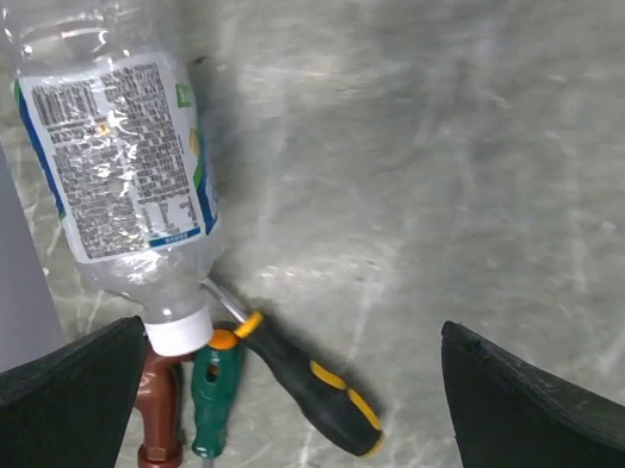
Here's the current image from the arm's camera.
(1) Is the small round cap at <178, 337> in the direction the gripper goes when it moves right in the camera image?
Solution: No.
(2) Treating the picture as a map oriented with north at the top, which is further south: the bottle at <87, 33> or the small round cap at <178, 337>?
Solution: The small round cap.
(3) Scanning the photo from its right edge to its left, does the centre come before or after the small round cap at <178, 337>?
Solution: Before.
